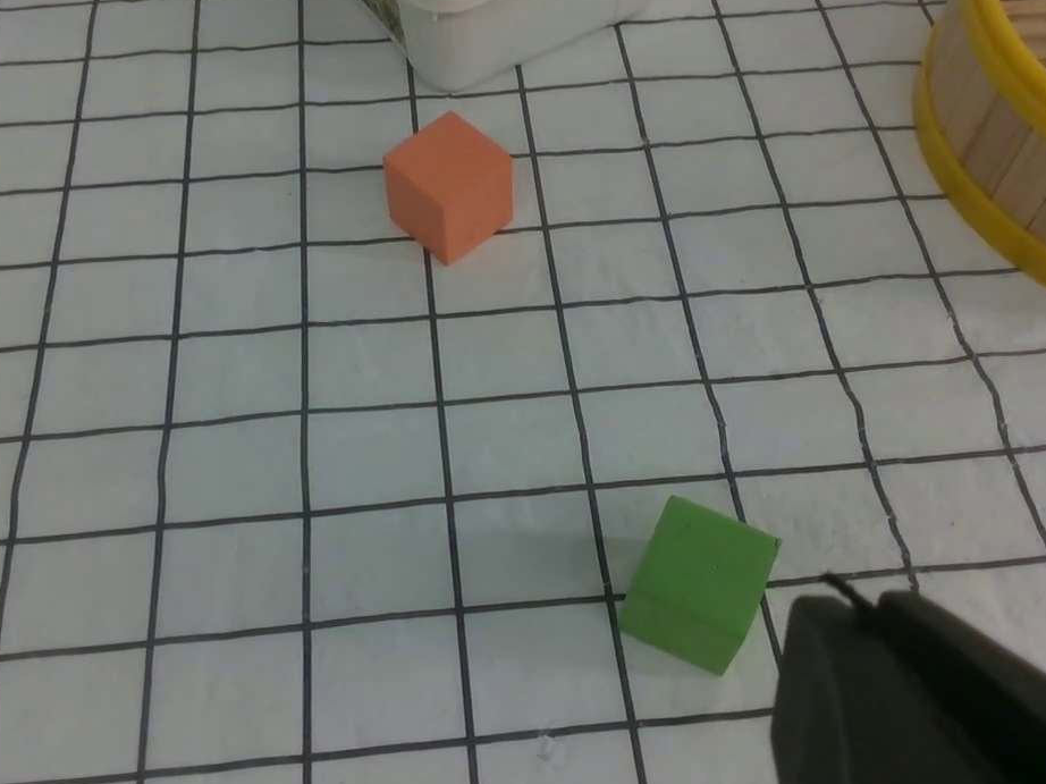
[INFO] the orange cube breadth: 5 cm
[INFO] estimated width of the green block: 3 cm
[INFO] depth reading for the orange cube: 38 cm
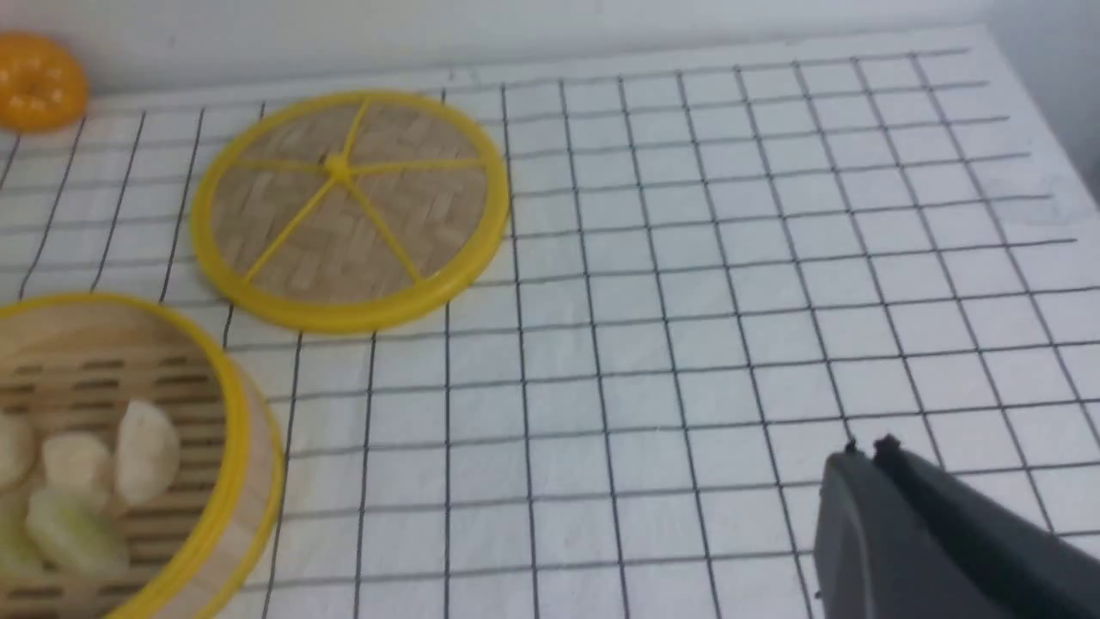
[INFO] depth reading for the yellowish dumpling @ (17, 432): 43 cm
